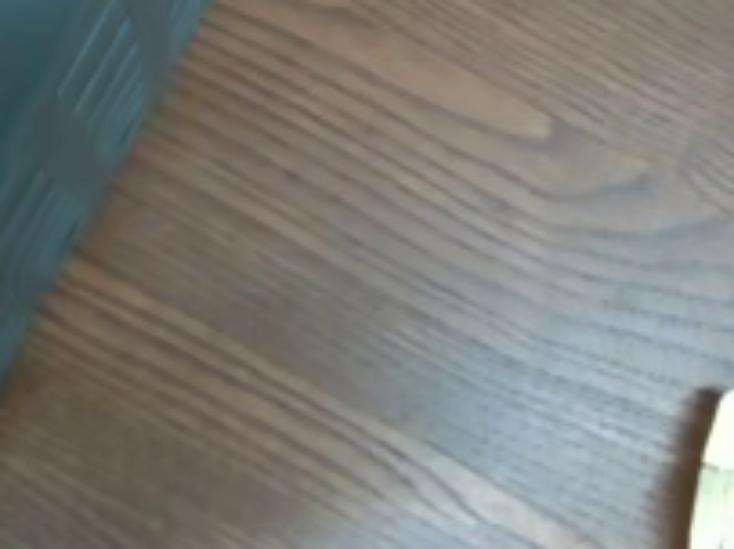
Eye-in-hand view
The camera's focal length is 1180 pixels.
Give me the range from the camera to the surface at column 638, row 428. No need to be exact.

about 41cm

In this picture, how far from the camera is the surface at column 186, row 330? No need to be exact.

about 41cm

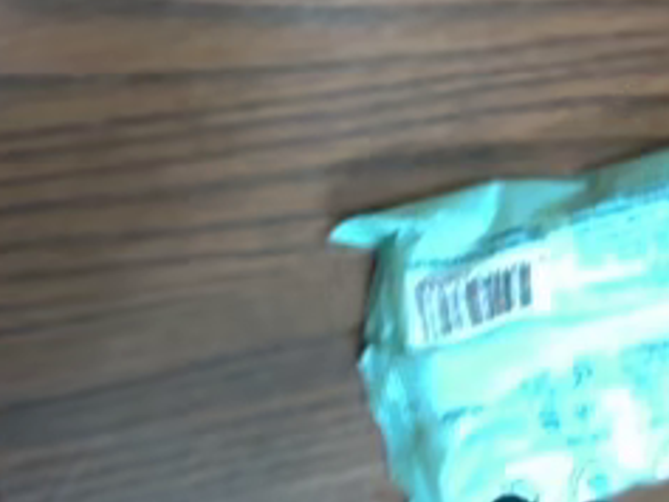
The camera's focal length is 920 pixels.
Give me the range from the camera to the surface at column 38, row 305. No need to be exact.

about 19cm

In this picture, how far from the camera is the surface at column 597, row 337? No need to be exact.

about 19cm

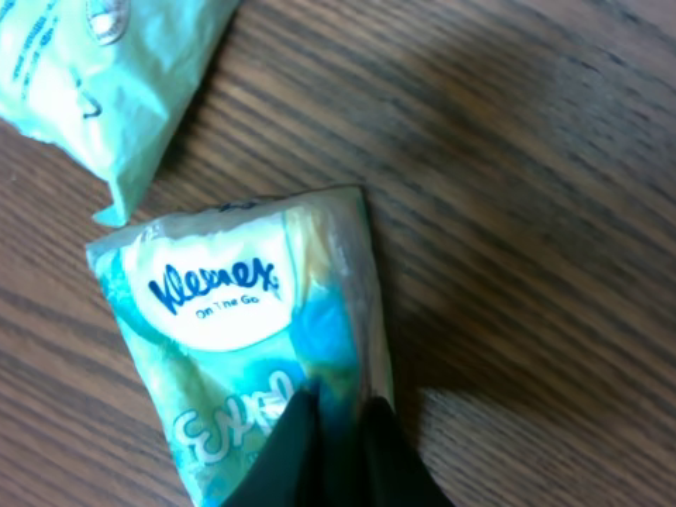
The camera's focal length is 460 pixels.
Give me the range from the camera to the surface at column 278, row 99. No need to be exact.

about 10cm

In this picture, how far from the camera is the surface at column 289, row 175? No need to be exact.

about 10cm

